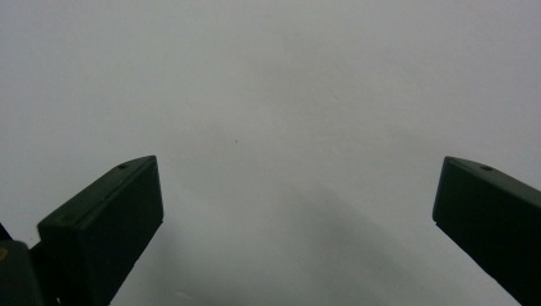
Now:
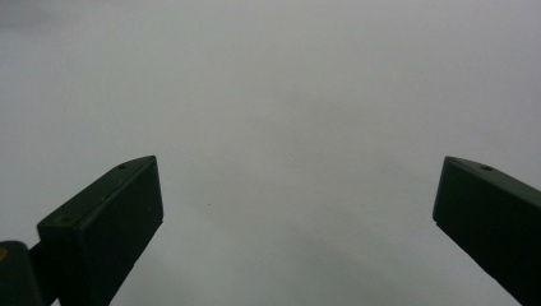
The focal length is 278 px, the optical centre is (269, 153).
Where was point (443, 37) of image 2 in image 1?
out of view
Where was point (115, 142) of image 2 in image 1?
[126, 54]
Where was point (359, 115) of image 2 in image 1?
[420, 59]
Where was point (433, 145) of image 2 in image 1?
[503, 106]
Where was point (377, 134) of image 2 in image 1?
[439, 84]
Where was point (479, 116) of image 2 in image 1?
out of view
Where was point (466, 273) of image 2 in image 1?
hidden
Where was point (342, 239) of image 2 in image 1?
[385, 197]
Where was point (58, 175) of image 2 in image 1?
[57, 85]
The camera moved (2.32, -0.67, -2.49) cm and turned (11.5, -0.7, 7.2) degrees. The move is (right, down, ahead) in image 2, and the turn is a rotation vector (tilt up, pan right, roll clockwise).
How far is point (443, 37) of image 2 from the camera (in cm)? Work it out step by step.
In image 1: out of view, so can't triangulate
Estimated depth ≈ 22.9 cm
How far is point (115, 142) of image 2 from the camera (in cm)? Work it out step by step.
In image 1: (126, 54)
Lens distortion: small
Without the rotation = (126, 54) rotated by (-11.5, 0.7, -7.2) degrees = (129, 131)
Shift in x = 129 - 115 = 14 px
Pixels from centre = 129 - 269 = -140 px
Depth = (focal length * move right - pixels from centre * move ahead) / shift = (278 * 2.32 - (-140) * (-2.49)) / 14 = (644.96 - 348.6) / 14 = 296.36 / 14 = 21.2 cm
